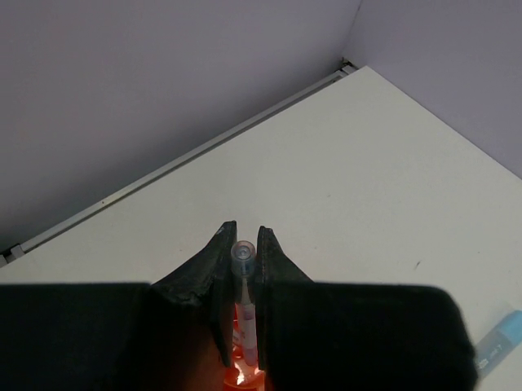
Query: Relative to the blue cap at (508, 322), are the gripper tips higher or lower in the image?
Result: higher
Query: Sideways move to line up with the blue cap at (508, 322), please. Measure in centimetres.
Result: 29.1 centimetres to the right
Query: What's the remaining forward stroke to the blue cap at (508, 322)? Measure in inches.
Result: 1.7 inches
